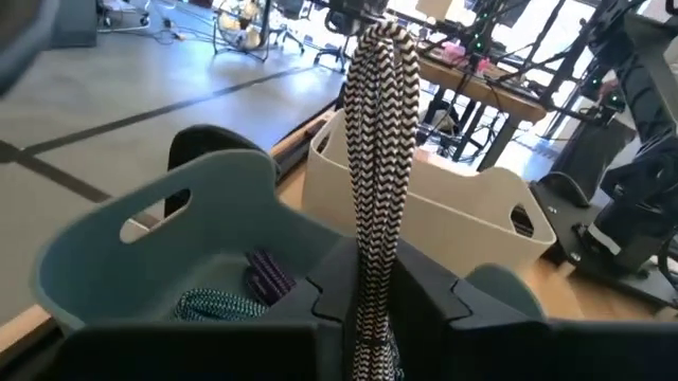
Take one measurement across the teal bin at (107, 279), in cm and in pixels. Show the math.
Real size ~ 13.9 cm
Opposite edges: (34, 286), (285, 206)
Size in pixels = sqrt((285 - 34)**2 + (286 - 206)**2) = 263 px
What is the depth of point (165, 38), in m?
3.467
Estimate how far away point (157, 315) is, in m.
0.188
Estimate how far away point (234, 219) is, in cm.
23.2
